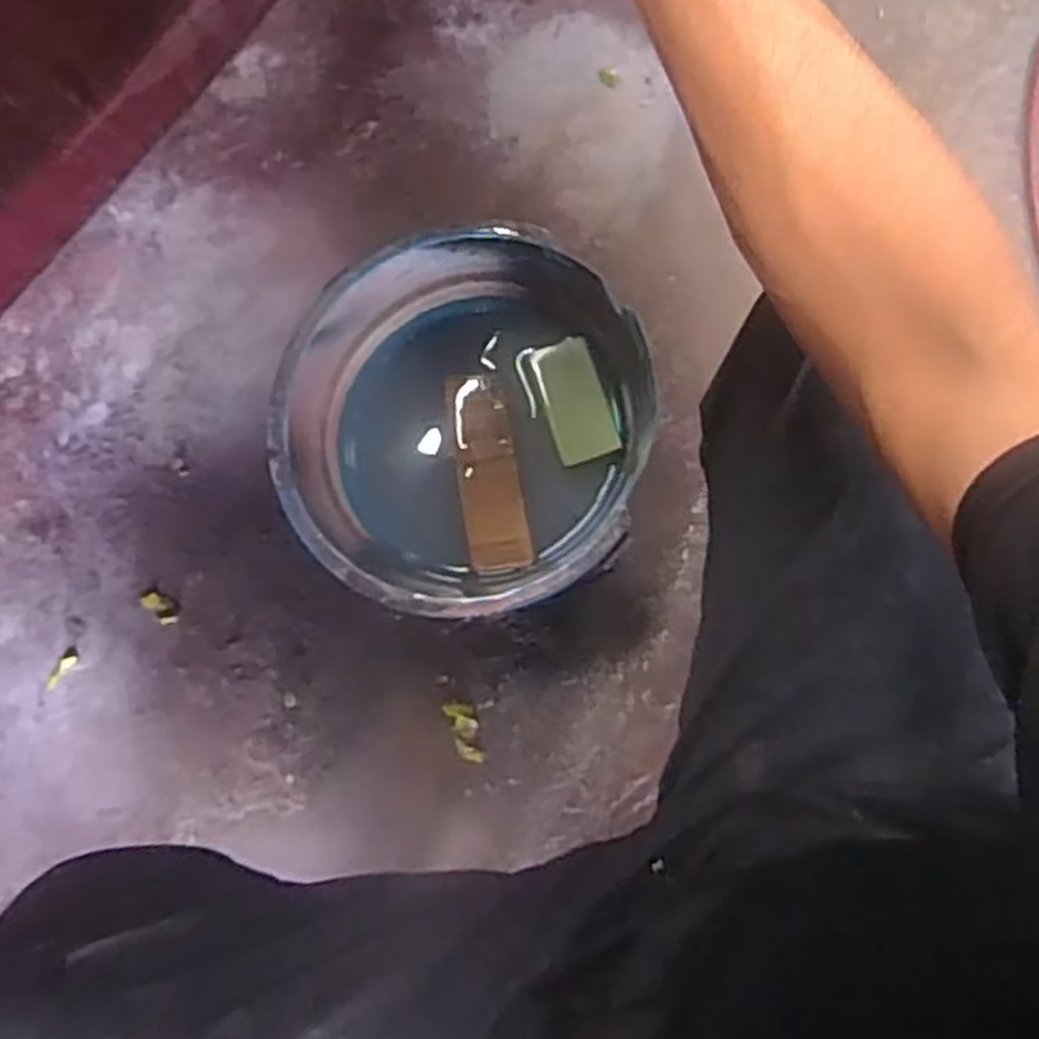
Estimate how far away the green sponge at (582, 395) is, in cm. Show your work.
Opposite edges: (555, 345), (598, 460)
Actual size ≈ 9.9 cm
Size in pixels = √((598 − 555)² + (460 − 345)²) = 123 px
Focal length ≈ 900 px
Depth = focal length × actual size ÷ size in pixels = 900 × 9.9 ÷ 123 = 72.4 cm
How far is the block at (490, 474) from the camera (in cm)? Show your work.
Opposite edges: (472, 375), (502, 573)
Actual size ≈ 16.3 cm
Size in pixels = √((502 − 472)² + (573 − 375)²) = 200 px
Depth = focal length × actual size ÷ size in pixels = 900 × 16.3 ÷ 200 = 73.3 cm
